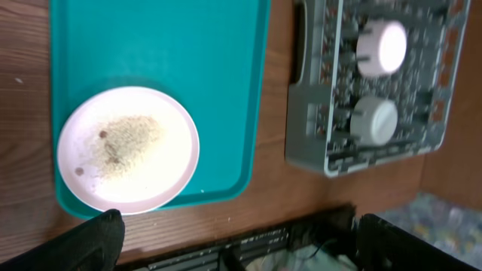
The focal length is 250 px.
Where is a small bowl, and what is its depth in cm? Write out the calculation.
Position in the image: (128, 147)
Edges: (128, 86), (128, 214)
Size in pixels = 214 - 86 = 128 px
Real size ≈ 18.3 cm
Depth = focal length * real size / size in pixels = 250 * 18.3 / 128 = 35.7 cm
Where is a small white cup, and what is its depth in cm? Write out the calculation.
Position in the image: (373, 120)
Edges: (372, 144), (375, 97)
Size in pixels = sqrt((375 - 372)^2 + (144 - 97)^2) = 47 px
Real size ≈ 10.3 cm
Depth = focal length * real size / size in pixels = 250 * 10.3 / 47 = 54.8 cm
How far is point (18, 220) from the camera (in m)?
0.31
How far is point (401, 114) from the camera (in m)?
0.69
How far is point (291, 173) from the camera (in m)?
0.54
